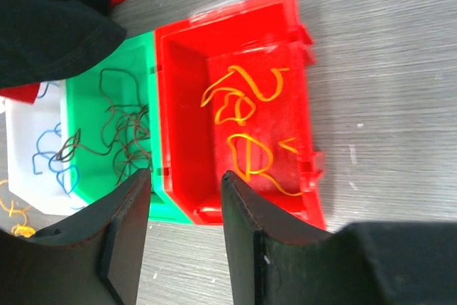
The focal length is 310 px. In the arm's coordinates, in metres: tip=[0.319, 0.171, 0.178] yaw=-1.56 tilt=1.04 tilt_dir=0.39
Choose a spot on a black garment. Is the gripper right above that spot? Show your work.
Black garment: at (2, 25)
Where the gripper would land: (277, 165)
Offset right in the picture ~ -0.103 m
Offset up in the picture ~ 0.085 m
Picture right, in the arm's axes = (cos(yaw), sin(yaw)) = (cos(-1.56), sin(-1.56)) = (0.011, -1.000)
Picture up, in the arm's axes = (-sin(yaw), cos(yaw)) = (1.000, 0.011)
Move = offset right * picture right + offset up * picture up = -0.103 * (0.011, -1.000) + 0.085 * (1.000, 0.011) = (0.084, 0.104) m
New position = tip + move = (0.319, 0.171) + (0.084, 0.104) = (0.403, 0.275) m
Distance to move = sqrt(0.084**2 + 0.104**2) = 0.134 m
Lined up (within 0.02 m)? 0.134 >= 0.02, so no
